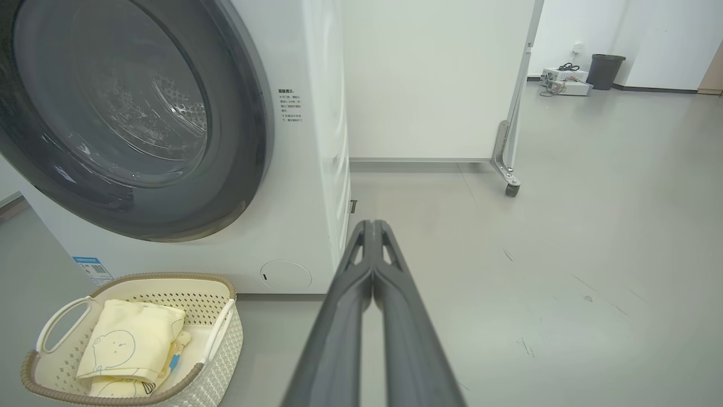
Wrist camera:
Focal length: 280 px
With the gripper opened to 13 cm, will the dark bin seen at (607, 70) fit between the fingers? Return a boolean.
False

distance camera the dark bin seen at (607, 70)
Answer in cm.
Looks like 222.2 cm.

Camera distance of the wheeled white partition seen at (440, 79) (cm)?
Somewhere near 91.9 cm.

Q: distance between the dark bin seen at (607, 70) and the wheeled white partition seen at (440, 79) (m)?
Close to 2.370 m.

